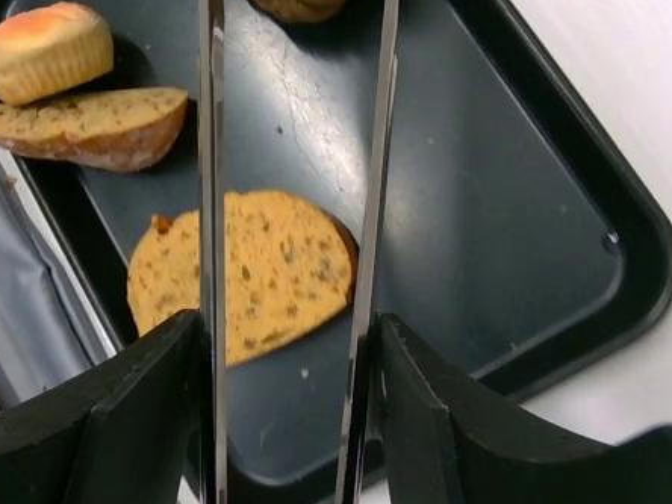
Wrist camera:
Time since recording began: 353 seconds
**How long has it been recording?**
It has been recording for 353 seconds.

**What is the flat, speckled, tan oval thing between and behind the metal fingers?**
It looks like a slice of bread.

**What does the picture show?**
A gripper with two thin metal fingers is held over a dark tray with several baked goods, on a white surface with some grey fabric to the left.

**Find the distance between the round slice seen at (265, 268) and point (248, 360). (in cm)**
5.5

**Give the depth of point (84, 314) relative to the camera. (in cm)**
31.8

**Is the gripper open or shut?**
The gripper is open, with its two fingers apart.

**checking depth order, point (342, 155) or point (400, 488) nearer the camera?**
point (400, 488)

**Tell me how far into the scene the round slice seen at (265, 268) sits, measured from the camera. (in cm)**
27.3

